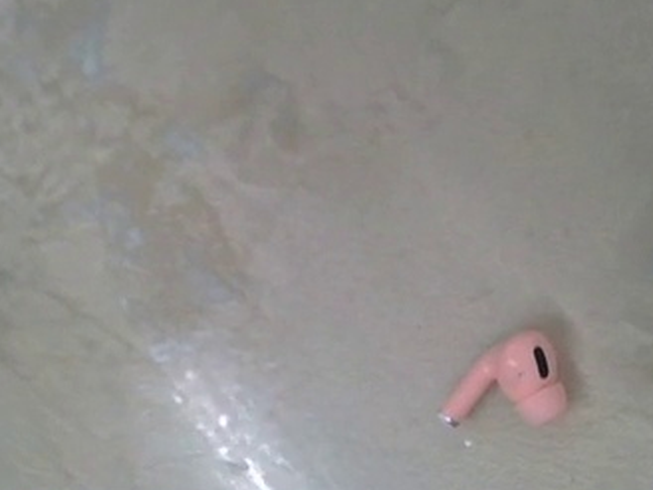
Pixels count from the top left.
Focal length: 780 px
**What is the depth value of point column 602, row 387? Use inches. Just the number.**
7.3

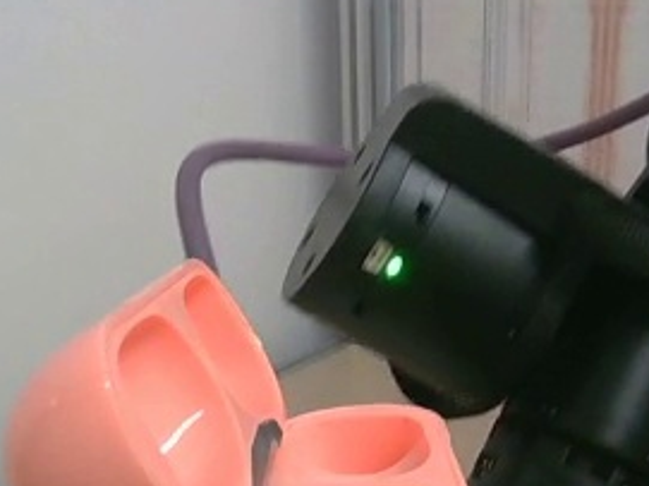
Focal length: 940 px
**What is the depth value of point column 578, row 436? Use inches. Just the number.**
9.2

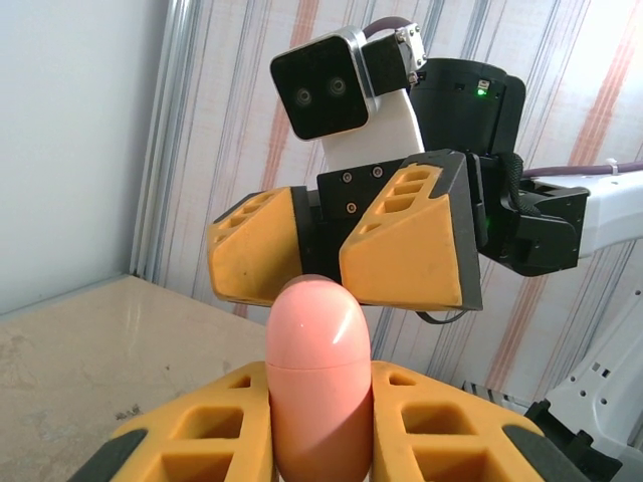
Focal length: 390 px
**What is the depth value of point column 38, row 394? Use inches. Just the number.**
18.1

